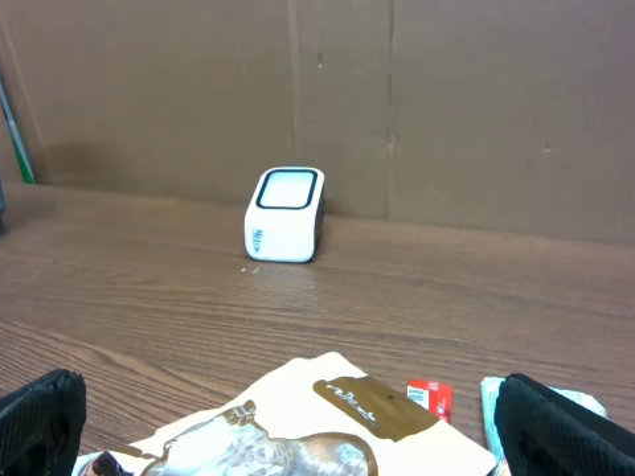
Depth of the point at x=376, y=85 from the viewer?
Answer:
Roughly 22.9 inches.
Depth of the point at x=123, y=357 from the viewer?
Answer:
Roughly 15.2 inches.
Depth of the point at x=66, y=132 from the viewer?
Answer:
Roughly 34.3 inches.
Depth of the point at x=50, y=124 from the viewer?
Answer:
Roughly 34.7 inches.
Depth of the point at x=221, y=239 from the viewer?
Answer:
Roughly 24.2 inches.
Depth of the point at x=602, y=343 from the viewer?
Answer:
Roughly 15.2 inches.
